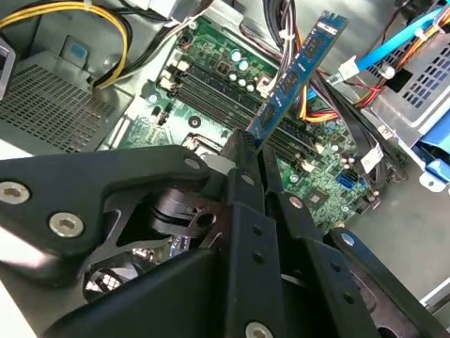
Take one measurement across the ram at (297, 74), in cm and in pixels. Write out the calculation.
Real size ≈ 6.0 cm
Edge pixels: (255, 138), (337, 15)
Size in pixels = √((337 - 255)² + (138 - 15)²) = 148 px
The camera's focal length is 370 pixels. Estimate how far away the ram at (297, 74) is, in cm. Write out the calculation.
Distance = focal length × real size / size in pixels = 370 × 6.0 / 148 = 15.0 cm
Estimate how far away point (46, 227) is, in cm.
7.0
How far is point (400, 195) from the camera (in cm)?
35.1
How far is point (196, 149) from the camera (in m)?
0.36
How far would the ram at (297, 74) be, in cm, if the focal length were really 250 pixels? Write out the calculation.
Distance = focal length × real size / size in pixels = 250 × 6.0 / 148 = 10.1 cm
